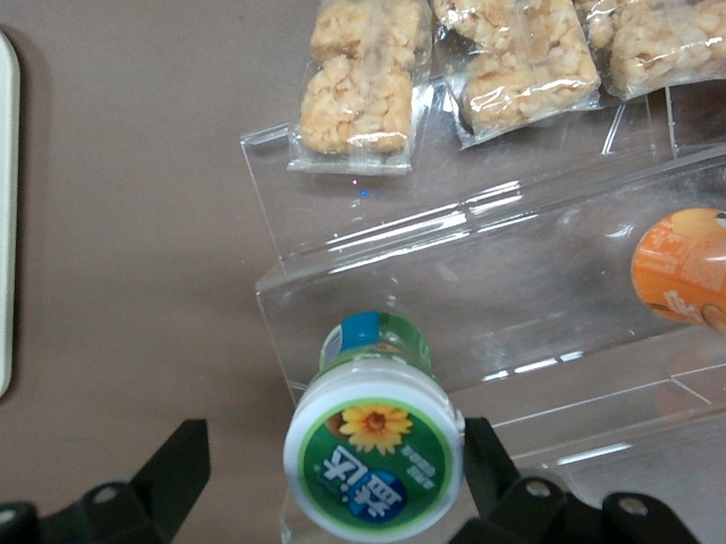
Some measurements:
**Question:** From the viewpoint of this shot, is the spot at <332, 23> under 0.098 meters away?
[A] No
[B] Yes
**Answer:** [A] No

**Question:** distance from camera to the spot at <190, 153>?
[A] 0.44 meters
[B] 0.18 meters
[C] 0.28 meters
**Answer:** [C] 0.28 meters

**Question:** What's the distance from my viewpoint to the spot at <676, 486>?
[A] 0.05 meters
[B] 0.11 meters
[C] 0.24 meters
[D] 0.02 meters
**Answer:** [C] 0.24 meters

